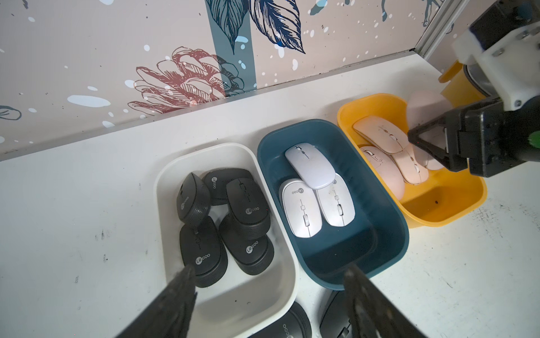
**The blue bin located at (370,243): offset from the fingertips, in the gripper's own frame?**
Right 16.7 cm, then down 16.0 cm, then forward 16.1 cm

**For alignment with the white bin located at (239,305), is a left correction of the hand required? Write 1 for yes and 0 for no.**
1

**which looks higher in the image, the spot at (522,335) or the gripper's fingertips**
The gripper's fingertips

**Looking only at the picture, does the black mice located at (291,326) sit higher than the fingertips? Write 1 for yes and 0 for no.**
0

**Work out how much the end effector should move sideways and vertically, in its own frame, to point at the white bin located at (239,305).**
Left 4.2 cm, then down 19.9 cm

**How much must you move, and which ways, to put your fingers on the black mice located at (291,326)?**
Right 2.9 cm, then down 18.7 cm, then forward 6.3 cm

